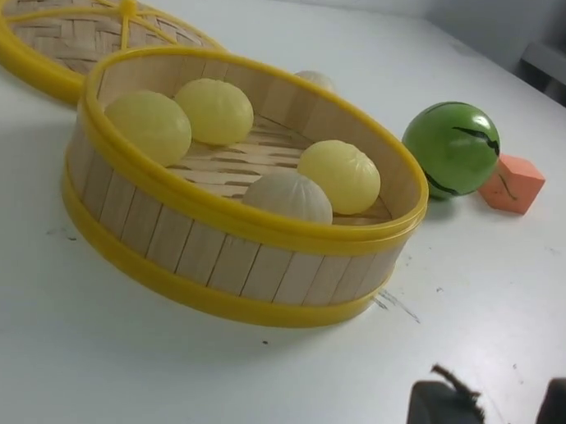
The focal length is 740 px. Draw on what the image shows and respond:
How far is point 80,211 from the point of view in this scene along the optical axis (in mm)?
417

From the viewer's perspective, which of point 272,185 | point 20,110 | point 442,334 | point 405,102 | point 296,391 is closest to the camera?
point 296,391

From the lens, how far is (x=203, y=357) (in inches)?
14.40

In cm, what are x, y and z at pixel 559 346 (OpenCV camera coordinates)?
(17.9, 8.8, 50.2)

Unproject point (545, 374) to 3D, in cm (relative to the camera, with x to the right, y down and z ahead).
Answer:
(15.9, 10.0, 46.7)

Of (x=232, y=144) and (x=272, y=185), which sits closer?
(x=272, y=185)

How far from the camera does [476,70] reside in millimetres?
1051

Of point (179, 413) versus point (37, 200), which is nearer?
point (179, 413)

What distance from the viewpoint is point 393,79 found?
88.2 cm

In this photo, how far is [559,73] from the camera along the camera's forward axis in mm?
1422

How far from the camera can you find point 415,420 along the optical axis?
0.367 ft

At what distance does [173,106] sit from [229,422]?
20.4 cm

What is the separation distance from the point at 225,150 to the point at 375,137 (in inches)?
4.19

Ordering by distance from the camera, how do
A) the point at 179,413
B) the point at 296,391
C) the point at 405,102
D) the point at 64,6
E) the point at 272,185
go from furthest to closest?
the point at 405,102 > the point at 64,6 > the point at 272,185 > the point at 296,391 > the point at 179,413

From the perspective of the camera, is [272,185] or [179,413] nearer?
[179,413]

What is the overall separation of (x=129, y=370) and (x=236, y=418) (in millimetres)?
55

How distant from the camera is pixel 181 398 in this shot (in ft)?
1.104

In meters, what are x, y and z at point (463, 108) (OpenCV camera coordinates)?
(0.139, -0.080, 0.597)

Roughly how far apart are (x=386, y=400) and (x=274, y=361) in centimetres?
6.2

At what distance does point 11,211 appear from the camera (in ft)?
1.338

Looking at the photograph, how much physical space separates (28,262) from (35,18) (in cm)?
27.8

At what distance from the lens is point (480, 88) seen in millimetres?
974

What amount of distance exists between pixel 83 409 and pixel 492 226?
1.357 ft
